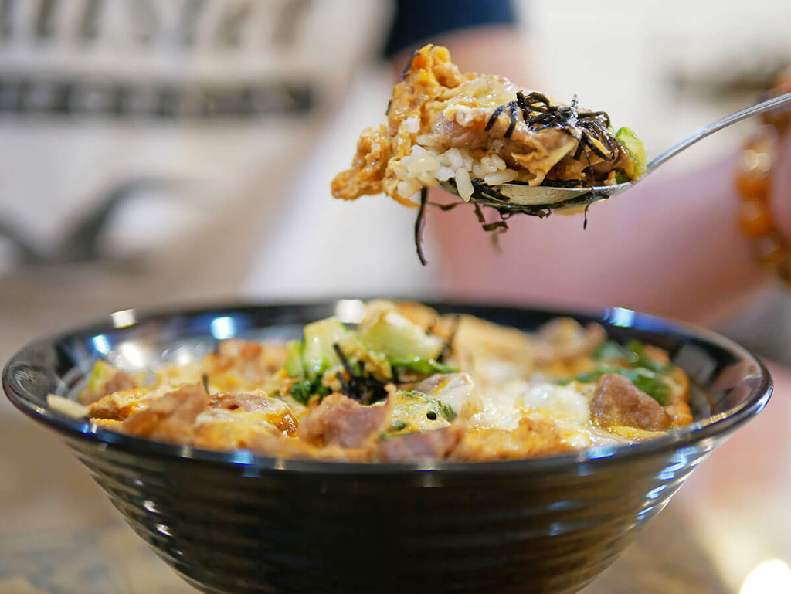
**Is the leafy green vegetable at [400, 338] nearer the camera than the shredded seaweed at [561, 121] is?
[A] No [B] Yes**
[A] No

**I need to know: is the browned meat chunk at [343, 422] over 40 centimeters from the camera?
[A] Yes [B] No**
[B] No

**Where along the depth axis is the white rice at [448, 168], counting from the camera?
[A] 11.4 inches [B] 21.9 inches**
[A] 11.4 inches

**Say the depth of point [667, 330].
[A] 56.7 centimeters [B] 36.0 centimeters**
[B] 36.0 centimeters

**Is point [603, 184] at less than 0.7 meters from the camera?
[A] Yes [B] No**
[A] Yes

